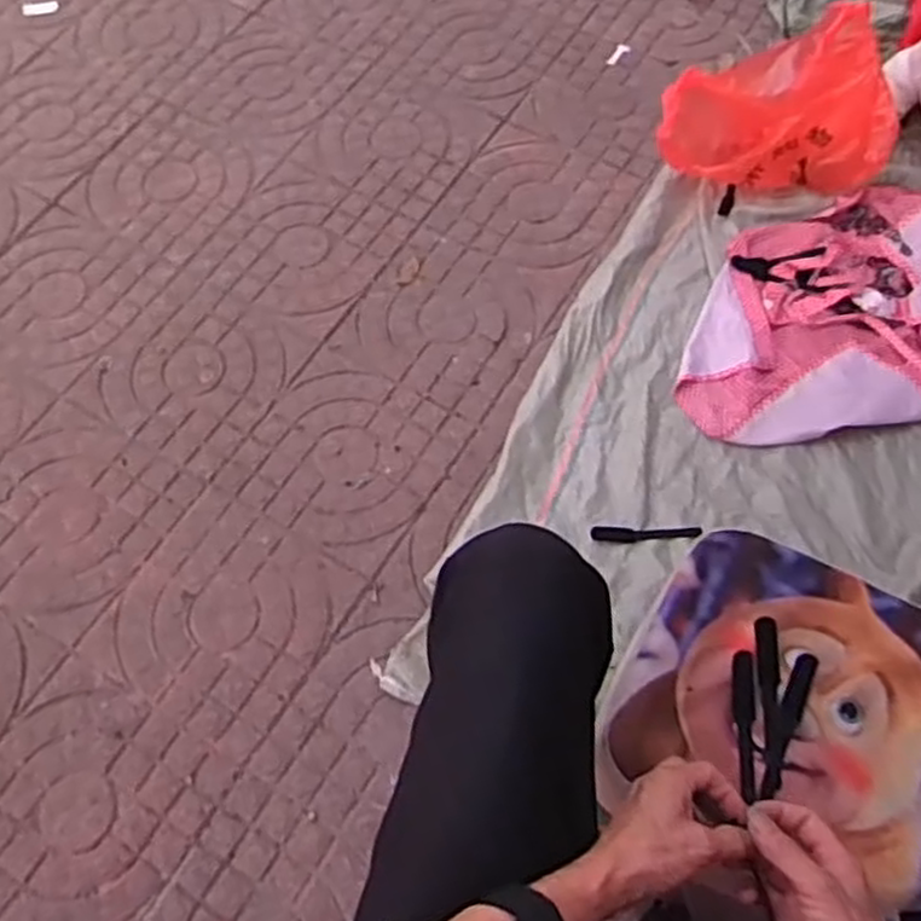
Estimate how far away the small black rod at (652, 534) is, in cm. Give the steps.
Edges: (589, 534), (701, 534)
Actual size ≈ 13.5 cm
Apparent size = 701 − 589 = 112 px
Focal length ≈ 860 px
Distance from the camera = focal length × actual size / apparent size = 860 × 13.5 / 112 = 103.7 cm
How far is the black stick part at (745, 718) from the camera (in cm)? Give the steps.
Edges: (743, 650), (745, 803)
Actual size ≈ 12.4 cm
Apparent size = √((745 − 743)² + (803 − 650)²) = 153 px
Distance from the camera = focal length × actual size / apparent size = 860 × 12.4 / 153 = 69.7 cm
